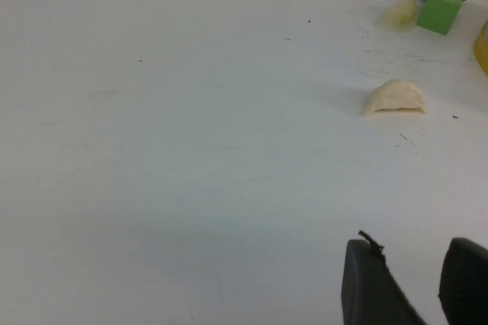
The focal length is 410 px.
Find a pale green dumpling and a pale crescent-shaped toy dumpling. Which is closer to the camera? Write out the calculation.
Pale green dumpling: pixel (396, 20), depth: about 45.0 cm
Pale crescent-shaped toy dumpling: pixel (399, 95), depth: about 34.9 cm
Depths: 34.9 < 45.0
Answer: pale crescent-shaped toy dumpling
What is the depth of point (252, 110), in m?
0.321
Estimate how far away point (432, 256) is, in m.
0.248
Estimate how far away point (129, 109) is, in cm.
30.3
